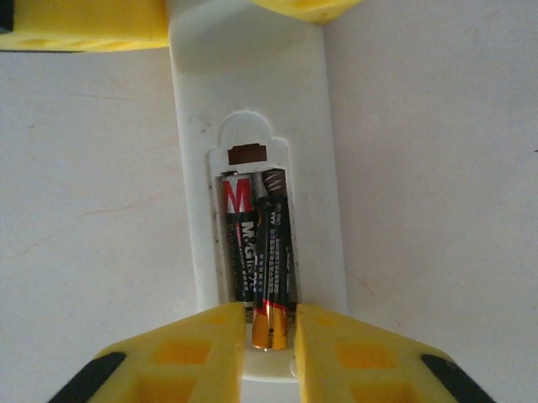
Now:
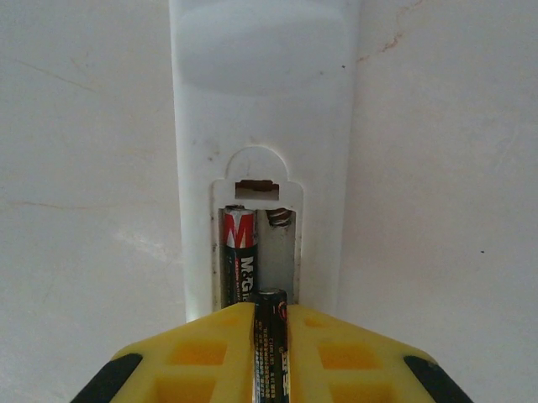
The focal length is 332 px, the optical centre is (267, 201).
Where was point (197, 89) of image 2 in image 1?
[188, 75]
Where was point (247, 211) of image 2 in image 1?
[242, 176]
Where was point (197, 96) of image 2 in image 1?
[189, 80]
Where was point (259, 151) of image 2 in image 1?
[244, 116]
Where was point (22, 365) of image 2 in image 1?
hidden
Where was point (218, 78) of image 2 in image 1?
[203, 62]
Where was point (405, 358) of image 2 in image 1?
on the gripper
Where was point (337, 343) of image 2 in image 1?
on the gripper
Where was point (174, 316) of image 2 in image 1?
hidden
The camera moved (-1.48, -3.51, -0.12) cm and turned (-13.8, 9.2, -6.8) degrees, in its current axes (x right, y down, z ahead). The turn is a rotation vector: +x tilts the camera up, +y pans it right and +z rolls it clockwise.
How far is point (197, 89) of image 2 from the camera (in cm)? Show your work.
Same point in image 1: (188, 75)
Lens distortion: small
Corrected for the turn = (188, 75) rotated by (13.8, -9.2, 6.8) degrees = (137, -53)
Shift in y = -53 − 89 = -142 px
Pixels from centre = -53 − 201 = -254 px
Depth = (focal length × move down − pixels from centre × move ahead) ÷ shift = (332 × (-3.51) − (-254) × (-0.12)) ÷ (-142) = (-1165.32 − 30.48) ÷ (-142) = -1195.8 ÷ (-142) = 8.4 cm
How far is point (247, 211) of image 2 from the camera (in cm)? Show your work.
Same point in image 1: (242, 176)
Lens distortion: small
Corrected for the turn = (242, 176) rotated by (13.8, -9.2, 6.8) degrees = (193, 84)
Shift in y = 84 − 211 = -127 px
Pixels from centre = 84 − 201 = -117 px
Depth = (focal length × move down − pixels from centre × move ahead) ÷ shift = (332 × (-3.51) − (-117) × (-0.12)) ÷ (-127) = (-1165.32 − 14.04) ÷ (-127) = -1179.36 ÷ (-127) = 9.3 cm
